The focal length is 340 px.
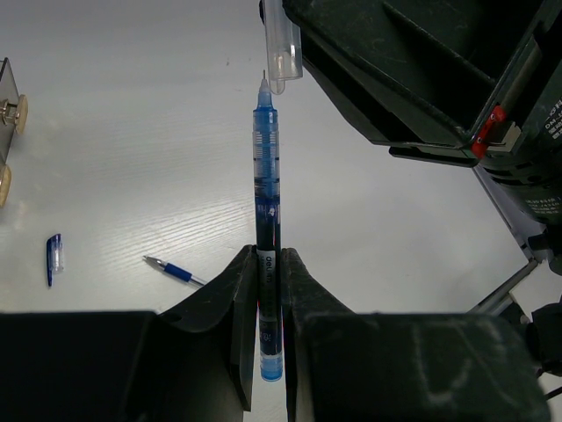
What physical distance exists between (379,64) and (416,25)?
0.018 metres

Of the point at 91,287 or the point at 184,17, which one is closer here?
the point at 91,287

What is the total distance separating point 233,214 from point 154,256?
0.108 meters

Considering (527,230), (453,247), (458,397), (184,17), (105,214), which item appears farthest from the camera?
(527,230)

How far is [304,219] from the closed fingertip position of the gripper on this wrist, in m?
0.329

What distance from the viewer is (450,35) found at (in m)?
0.124

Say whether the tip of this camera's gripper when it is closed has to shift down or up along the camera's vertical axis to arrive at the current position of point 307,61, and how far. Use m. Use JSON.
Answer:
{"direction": "up", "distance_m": 0.075}

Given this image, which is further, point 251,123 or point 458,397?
point 251,123

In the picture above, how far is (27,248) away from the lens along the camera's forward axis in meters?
0.322

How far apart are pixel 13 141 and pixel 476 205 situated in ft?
2.421

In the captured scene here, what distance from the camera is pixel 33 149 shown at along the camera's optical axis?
0.360 m

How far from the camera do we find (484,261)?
61.4 cm

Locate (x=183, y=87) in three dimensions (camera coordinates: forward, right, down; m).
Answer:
(0.480, -0.141, -0.180)

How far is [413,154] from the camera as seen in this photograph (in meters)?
0.160

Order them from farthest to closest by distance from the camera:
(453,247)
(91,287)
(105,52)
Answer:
(453,247) → (105,52) → (91,287)

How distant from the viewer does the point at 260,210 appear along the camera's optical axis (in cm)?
12.8

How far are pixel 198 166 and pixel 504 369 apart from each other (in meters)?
0.435

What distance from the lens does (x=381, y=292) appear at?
48.5 centimetres

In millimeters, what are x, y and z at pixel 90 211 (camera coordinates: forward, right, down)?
(360, -203, -5)

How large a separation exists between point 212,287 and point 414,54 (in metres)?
0.104

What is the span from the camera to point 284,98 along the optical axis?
1.832ft

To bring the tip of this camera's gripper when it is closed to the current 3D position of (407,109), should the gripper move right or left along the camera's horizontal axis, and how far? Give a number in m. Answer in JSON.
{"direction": "right", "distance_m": 0.050}

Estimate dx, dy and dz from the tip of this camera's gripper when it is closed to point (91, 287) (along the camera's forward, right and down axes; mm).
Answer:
(183, -181, 53)

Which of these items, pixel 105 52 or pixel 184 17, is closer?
pixel 105 52

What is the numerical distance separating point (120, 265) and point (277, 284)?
0.273 metres

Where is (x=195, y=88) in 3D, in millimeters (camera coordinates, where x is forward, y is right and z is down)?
(489, -126, -182)

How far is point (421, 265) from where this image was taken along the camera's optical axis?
1.774 ft
